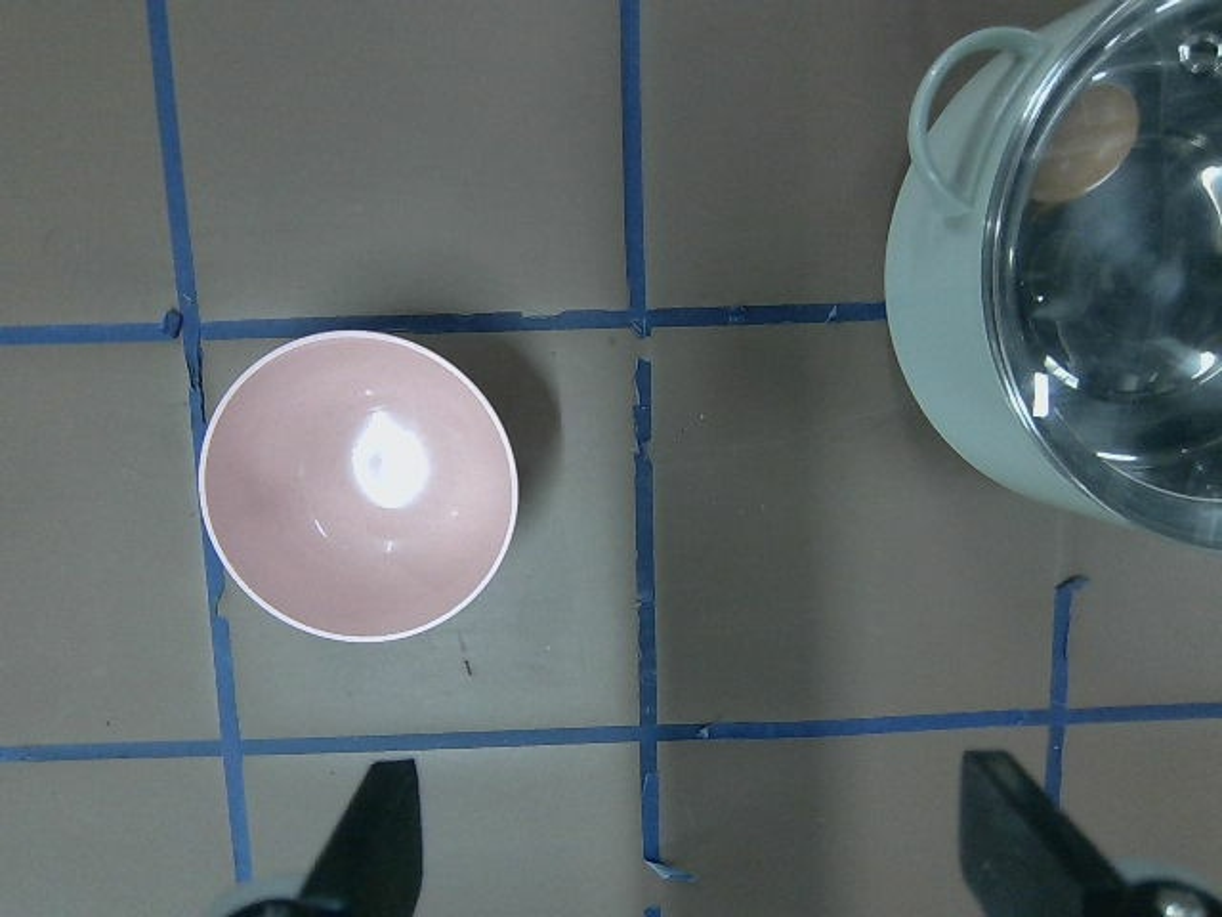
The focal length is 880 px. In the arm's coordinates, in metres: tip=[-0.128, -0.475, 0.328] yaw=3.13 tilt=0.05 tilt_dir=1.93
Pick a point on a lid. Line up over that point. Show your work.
Lid: at (1104, 211)
Going straight down, the gripper lands at: (627, 473)
Error right in the picture ≈ 0.228 m
Error up in the picture ≈ 0.135 m
Picture right, in the arm's axes = (cos(yaw), sin(yaw)) = (cos(3.13), sin(3.13)) = (-1.000, 0.012)
Picture up, in the arm's axes = (-sin(yaw), cos(yaw)) = (-0.012, -1.000)
Move = error right · picture right + error up · picture up = 0.228 · (-1.000, 0.012) + 0.135 · (-0.012, -1.000) = (-0.230, -0.132) m
Goal = tip + move = (-0.128, -0.475) + (-0.230, -0.132) = (-0.358, -0.607) m
Length of the move = √((-0.230)² + (-0.132)²) = 0.265 m
Already lined up (within 0.02 m)? 0.265 ≥ 0.02, so no
